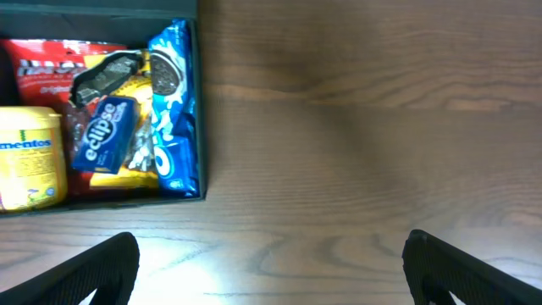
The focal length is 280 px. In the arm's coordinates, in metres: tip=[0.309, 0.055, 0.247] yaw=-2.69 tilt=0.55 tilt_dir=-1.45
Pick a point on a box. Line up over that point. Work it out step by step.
Box: at (117, 21)
Where the gripper would land: (229, 196)
Error right in the image ≈ -0.115 m
Error up in the image ≈ 0.173 m
Image right, in the arm's axes = (cos(yaw), sin(yaw)) = (cos(-2.69), sin(-2.69)) = (-0.900, -0.436)
Image up, in the arm's axes = (-sin(yaw), cos(yaw)) = (0.436, -0.900)
Move = error right · image right + error up · image up = -0.115 · (-0.900, -0.436) + 0.173 · (0.436, -0.900) = (0.179, -0.106) m
New position = tip + move = (0.309, 0.055) + (0.179, -0.106) = (0.488, -0.051) m
Distance to move = √(0.179² + (-0.106)²) = 0.208 m
Lined up before moving (within 0.02 m)? 0.208 ≥ 0.02, so no
